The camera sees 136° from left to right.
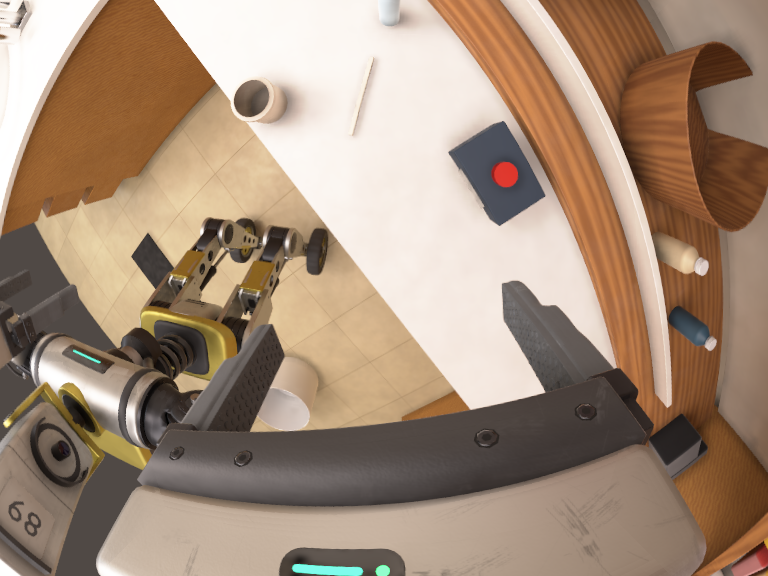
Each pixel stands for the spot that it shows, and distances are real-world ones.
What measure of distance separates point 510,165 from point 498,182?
31 mm

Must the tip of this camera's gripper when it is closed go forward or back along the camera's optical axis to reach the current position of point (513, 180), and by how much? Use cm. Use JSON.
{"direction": "forward", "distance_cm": 26.2}

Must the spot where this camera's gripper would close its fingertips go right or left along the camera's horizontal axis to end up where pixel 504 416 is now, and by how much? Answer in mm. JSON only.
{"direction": "right", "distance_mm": 22}

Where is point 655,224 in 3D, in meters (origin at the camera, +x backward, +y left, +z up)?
(-0.432, -0.490, 0.115)

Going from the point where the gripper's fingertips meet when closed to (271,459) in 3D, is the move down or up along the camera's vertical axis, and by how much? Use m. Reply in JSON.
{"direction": "down", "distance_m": 0.019}

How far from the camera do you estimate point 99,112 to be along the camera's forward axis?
0.707 m

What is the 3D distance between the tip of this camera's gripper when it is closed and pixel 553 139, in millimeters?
417

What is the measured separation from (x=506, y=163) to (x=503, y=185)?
32mm

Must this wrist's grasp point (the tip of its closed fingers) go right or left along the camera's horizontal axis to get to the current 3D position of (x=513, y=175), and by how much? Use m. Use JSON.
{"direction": "right", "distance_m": 0.180}

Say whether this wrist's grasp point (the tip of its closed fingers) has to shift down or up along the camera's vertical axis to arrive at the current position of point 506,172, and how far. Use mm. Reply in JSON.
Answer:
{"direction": "up", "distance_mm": 177}

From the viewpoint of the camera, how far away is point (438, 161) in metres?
0.500

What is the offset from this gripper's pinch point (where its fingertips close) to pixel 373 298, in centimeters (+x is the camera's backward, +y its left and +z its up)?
(-145.2, 5.3, -3.6)

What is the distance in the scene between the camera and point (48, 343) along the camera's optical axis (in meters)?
0.339

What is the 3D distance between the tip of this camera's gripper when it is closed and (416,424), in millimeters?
92

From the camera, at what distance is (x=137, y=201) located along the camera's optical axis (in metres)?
1.406

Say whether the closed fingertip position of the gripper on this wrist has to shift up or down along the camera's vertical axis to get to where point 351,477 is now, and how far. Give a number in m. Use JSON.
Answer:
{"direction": "down", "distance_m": 0.018}

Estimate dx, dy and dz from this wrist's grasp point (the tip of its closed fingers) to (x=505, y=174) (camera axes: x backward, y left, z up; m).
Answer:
(-0.259, -0.168, 0.174)

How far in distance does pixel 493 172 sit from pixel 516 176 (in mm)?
34

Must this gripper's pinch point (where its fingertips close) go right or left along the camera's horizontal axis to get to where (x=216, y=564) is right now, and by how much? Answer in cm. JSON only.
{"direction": "left", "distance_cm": 2.9}

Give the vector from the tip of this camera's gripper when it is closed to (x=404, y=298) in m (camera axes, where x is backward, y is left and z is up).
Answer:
(-0.446, -0.037, -0.003)
